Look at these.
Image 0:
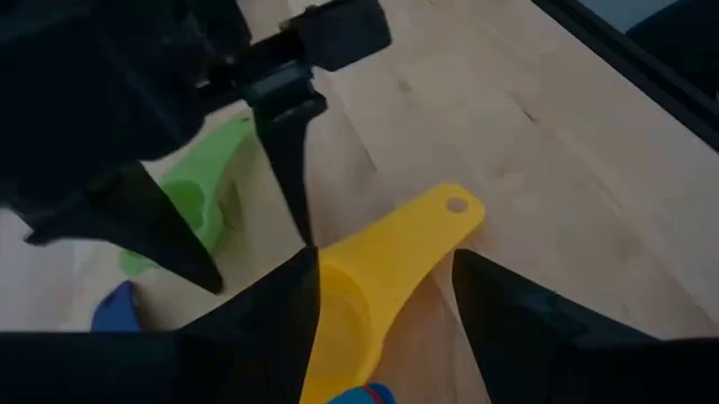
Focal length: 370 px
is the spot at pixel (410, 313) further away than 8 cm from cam Yep
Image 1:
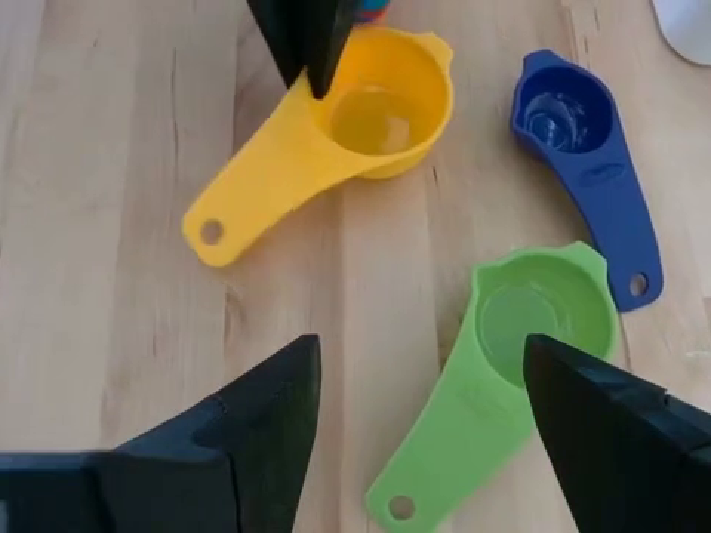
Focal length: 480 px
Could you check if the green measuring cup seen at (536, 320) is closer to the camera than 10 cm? Nope
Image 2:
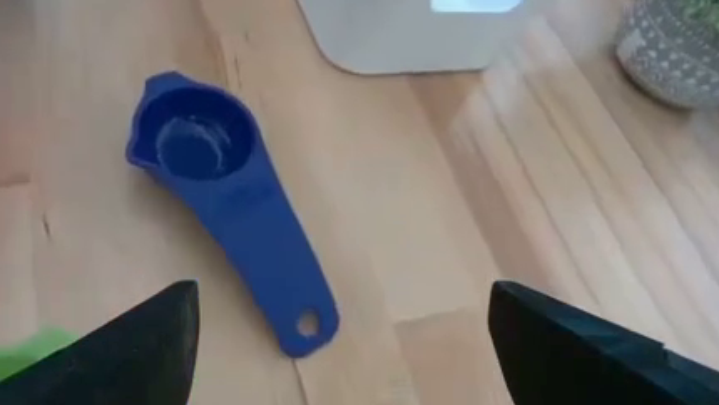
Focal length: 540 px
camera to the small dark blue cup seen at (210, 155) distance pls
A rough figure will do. 24 cm
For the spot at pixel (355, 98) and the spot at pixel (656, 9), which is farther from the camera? The spot at pixel (656, 9)
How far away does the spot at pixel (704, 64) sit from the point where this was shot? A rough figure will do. 37 cm
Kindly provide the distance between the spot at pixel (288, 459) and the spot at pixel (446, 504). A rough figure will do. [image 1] 13 cm
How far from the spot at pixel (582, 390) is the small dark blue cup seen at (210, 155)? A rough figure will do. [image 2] 20 cm
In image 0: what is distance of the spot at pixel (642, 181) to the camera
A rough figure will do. 18 cm
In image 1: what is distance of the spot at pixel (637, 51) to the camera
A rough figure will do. 28 cm
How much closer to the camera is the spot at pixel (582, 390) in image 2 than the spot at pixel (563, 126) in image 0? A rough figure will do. 12 cm
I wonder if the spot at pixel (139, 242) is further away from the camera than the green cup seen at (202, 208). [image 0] Nope
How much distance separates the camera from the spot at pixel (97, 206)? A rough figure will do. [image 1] 22 cm
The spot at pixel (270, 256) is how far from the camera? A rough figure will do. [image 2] 22 cm
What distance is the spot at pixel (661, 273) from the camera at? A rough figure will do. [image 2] 32 cm
